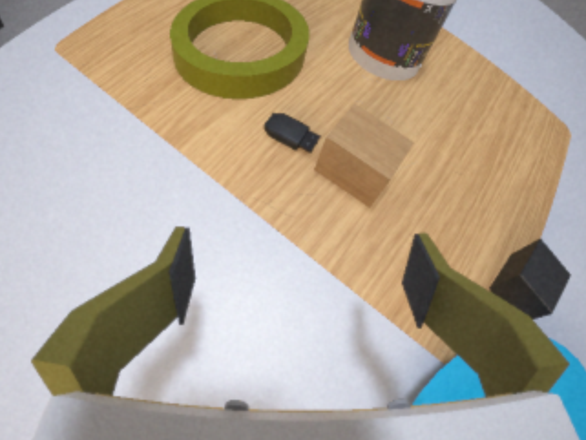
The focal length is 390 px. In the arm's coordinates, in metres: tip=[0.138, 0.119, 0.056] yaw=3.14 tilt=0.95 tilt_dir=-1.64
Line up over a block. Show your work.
Block: at (362, 154)
Spot straight below the gripper: (280, 296)
Error right in the picture ≈ 0.040 m
Error up in the picture ≈ 0.072 m
Picture right, in the arm's axes = (cos(yaw), sin(yaw)) = (cos(3.14), sin(3.14)) = (-1.000, 0.002)
Picture up, in the arm's axes = (-sin(yaw), cos(yaw)) = (-0.002, -1.000)
Move = error right × picture right + error up × picture up = 0.040 × (-1.000, 0.002) + 0.072 × (-0.002, -1.000) = (-0.040, -0.072) m
Target = tip + move = (0.138, 0.119) + (-0.040, -0.072) = (0.098, 0.047) m
Length of the move = √((-0.040)² + (-0.072)²) = 0.082 m
Lined up before the move (within 0.02 m)? 0.082 ≥ 0.02, so no
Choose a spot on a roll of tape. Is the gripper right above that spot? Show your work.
Roll of tape: at (240, 75)
Spot straight below the gripper: (280, 296)
Error right in the picture ≈ -0.031 m
Error up in the picture ≈ 0.134 m
Picture right, in the arm's axes = (cos(yaw), sin(yaw)) = (cos(3.14), sin(3.14)) = (-1.000, 0.002)
Picture up, in the arm's axes = (-sin(yaw), cos(yaw)) = (-0.002, -1.000)
Move = error right × picture right + error up × picture up = -0.031 × (-1.000, 0.002) + 0.134 × (-0.002, -1.000) = (0.031, -0.134) m
Target = tip + move = (0.138, 0.119) + (0.031, -0.134) = (0.169, -0.015) m
Length of the move = √(0.031² + (-0.134)²) = 0.138 m
Lined up (within 0.02 m)? 0.138 ≥ 0.02, so no
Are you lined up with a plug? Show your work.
Plug: at (291, 132)
Spot straight below the gripper: (280, 296)
Error right in the picture ≈ 0.004 m
Error up in the picture ≈ 0.102 m
Picture right, in the arm's axes = (cos(yaw), sin(yaw)) = (cos(3.14), sin(3.14)) = (-1.000, 0.002)
Picture up, in the arm's axes = (-sin(yaw), cos(yaw)) = (-0.002, -1.000)
Move = error right × picture right + error up × picture up = 0.004 × (-1.000, 0.002) + 0.102 × (-0.002, -1.000) = (-0.004, -0.102) m
Target = tip + move = (0.138, 0.119) + (-0.004, -0.102) = (0.134, 0.017) m
Length of the move = √((-0.004)² + (-0.102)²) = 0.102 m
Lined up (within 0.02 m)? 0.102 ≥ 0.02, so no
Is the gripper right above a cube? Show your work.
Cube: at (532, 280)
Spot straight below the gripper: (280, 296)
Error right in the picture ≈ 0.146 m
Error up in the picture ≈ 0.003 m
Picture right, in the arm's axes = (cos(yaw), sin(yaw)) = (cos(3.14), sin(3.14)) = (-1.000, 0.002)
Picture up, in the arm's axes = (-sin(yaw), cos(yaw)) = (-0.002, -1.000)
Move = error right × picture right + error up × picture up = 0.146 × (-1.000, 0.002) + 0.003 × (-0.002, -1.000) = (-0.146, -0.003) m
Target = tip + move = (0.138, 0.119) + (-0.146, -0.003) = (-0.008, 0.116) m
Length of the move = √((-0.146)² + (-0.003)²) = 0.146 m
Lined up (within 0.02 m)? 0.146 ≥ 0.02, so no
